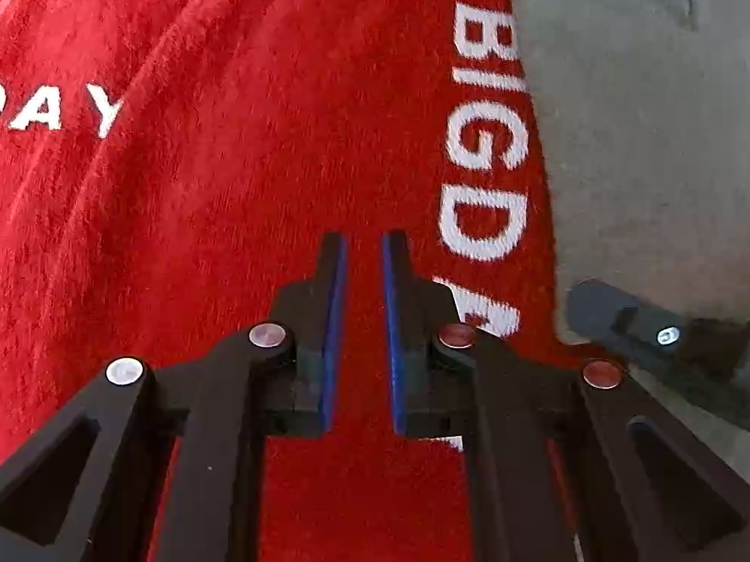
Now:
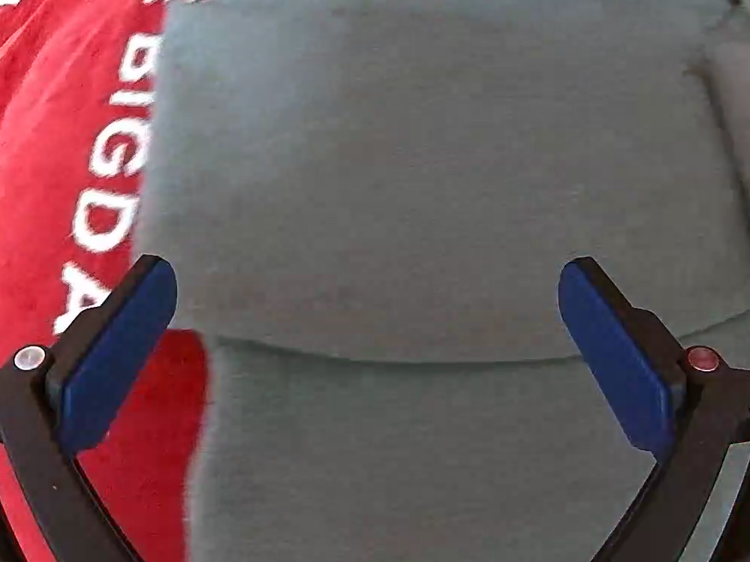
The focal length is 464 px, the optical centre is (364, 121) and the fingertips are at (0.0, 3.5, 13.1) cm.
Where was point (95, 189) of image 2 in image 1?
[462, 184]
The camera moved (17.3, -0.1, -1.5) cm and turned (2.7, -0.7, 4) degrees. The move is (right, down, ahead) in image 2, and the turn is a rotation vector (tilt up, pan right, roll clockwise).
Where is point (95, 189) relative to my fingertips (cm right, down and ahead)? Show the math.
Match in image 1: (462, 184)
Lens distortion: too large to triangulate
Depth by eye ≈ 19.5 cm
Right of the camera ≈ -13.0 cm
Down from the camera ≈ 3.3 cm
From the fingertips = (right, down, depth) − fingertips = (-13.0, 3.3, 19.5) − (0.0, 3.5, 13.1) = (-13.0, -0.2, 6.4) cm
Between the fingers? no
